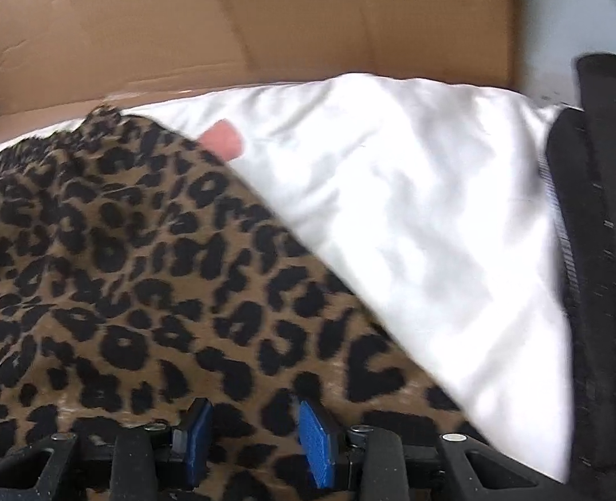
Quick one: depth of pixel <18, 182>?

24.4 cm

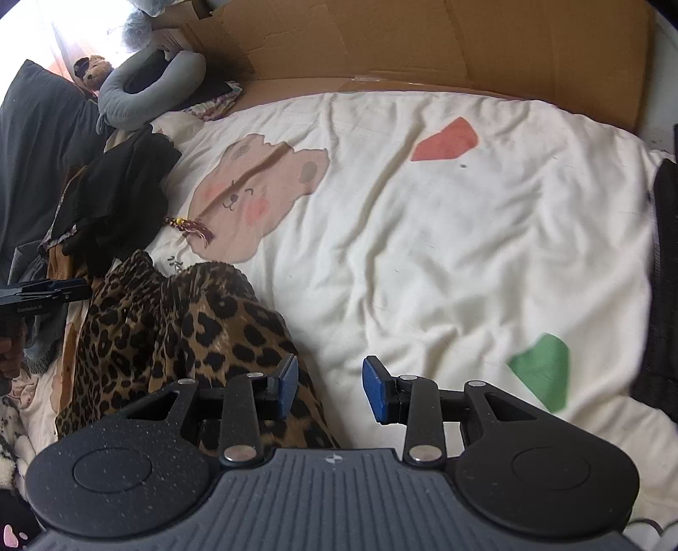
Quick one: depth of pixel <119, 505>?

3.5 cm

